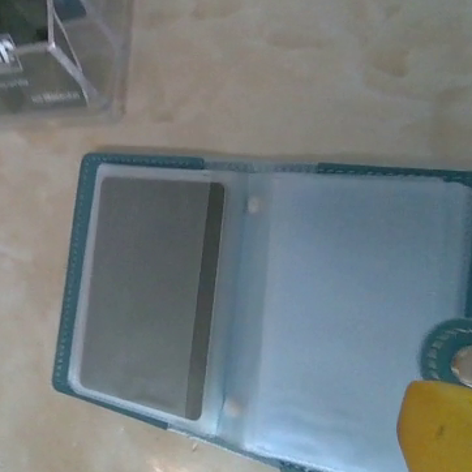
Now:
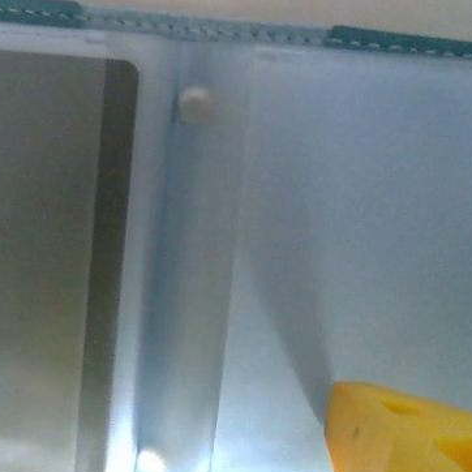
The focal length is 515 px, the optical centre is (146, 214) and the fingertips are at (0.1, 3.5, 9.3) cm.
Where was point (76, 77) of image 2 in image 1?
[197, 192]
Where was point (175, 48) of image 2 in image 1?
[245, 177]
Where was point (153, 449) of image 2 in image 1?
[231, 399]
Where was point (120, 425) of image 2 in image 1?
[212, 379]
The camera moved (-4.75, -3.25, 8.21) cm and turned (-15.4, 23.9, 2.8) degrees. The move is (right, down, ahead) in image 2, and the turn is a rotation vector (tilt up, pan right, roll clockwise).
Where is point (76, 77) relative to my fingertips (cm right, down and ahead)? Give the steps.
In image 1: (197, 192)
Lens distortion: small
With the camera's turn undone = (197, 192) rotated by (15.4, -23.9, -2.8) degrees = (-33, 44)
Shift in x = -33 − 76 = -109 px
Pixels from centre = -33 − 146 = -179 px
Depth = (focal length × move right − pixels from centre × move ahead) / shift = (515 × (-4.75) − (-179) × 8.21) / (-109) = (-2446.25 − (-1469.59)) / (-109) = -976.66 / (-109) = 9.0 cm
Right of the camera = (x − centre x) × depth / focal length = (76 − 146) × 9.0 / 515 = -1.2 cm
Down from the camera = (y − centre y) × depth / focal length = (77 − 214) × 9.0 / 515 = -2.4 cm
From the fingertips = (right, down, depth) − fingertips = (-1.2, -2.4, 9.0) − (0.1, 3.5, 9.3) = (-1.3, -5.9, -0.3) cm
Between the fingers? no
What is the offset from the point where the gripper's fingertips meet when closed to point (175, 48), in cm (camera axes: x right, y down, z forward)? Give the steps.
In image 1: (245, 177)
Lens distortion: small
With the camera's turn undone = (245, 177) rotated by (15.4, -23.9, -2.8) degrees = (19, 29)
Shift in x = 19 − 175 = -156 px
Pixels from centre = 19 − 146 = -127 px
Depth = (focal length × move right − pixels from centre × move ahead) / shift = (515 × (-4.75) − (-127) × 8.21) / (-156) = (-2446.25 − (-1042.67)) / (-156) = -1403.58 / (-156) = 9.0 cm
Right of the camera = (x − centre x) × depth / focal length = (175 − 146) × 9.0 / 515 = 0.5 cm
Down from the camera = (y − centre y) × depth / focal length = (48 − 214) × 9.0 / 515 = -2.9 cm
From the fingertips = (right, down, depth) − fingertips = (0.5, -2.9, 9.0) − (0.1, 3.5, 9.3) = (0.4, -6.4, -0.3) cm
Between the fingers? no
